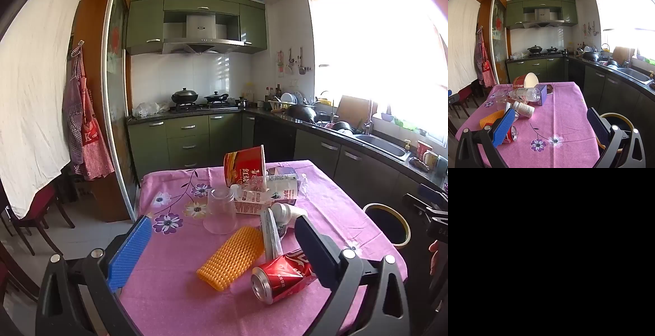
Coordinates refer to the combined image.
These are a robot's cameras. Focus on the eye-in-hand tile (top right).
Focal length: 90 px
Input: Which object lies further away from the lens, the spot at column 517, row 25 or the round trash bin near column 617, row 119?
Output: That's the spot at column 517, row 25.
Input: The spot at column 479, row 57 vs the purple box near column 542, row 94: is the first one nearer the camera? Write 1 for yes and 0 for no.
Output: 0
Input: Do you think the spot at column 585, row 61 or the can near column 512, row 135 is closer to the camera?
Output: I'd say the can near column 512, row 135.
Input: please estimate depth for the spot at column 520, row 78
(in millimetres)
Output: The camera is 404 mm from the spot at column 520, row 78.
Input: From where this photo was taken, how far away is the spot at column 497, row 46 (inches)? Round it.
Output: The spot at column 497, row 46 sits about 50 in away.
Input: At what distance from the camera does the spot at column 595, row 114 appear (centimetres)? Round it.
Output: 9 cm or so.
